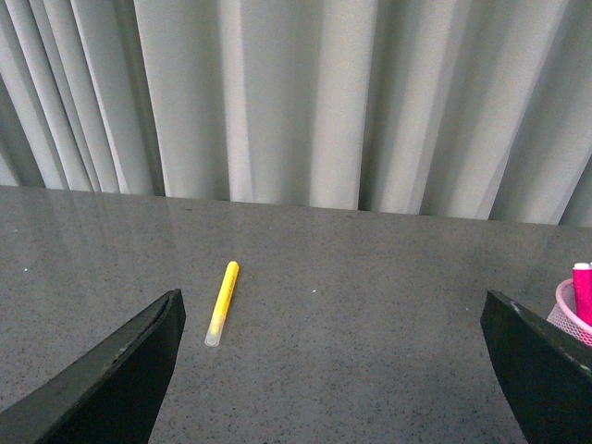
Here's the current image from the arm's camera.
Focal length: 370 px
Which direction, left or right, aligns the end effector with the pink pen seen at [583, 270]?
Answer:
right
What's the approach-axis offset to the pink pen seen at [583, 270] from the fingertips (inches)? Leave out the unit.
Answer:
8.1
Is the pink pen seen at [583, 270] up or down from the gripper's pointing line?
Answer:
down
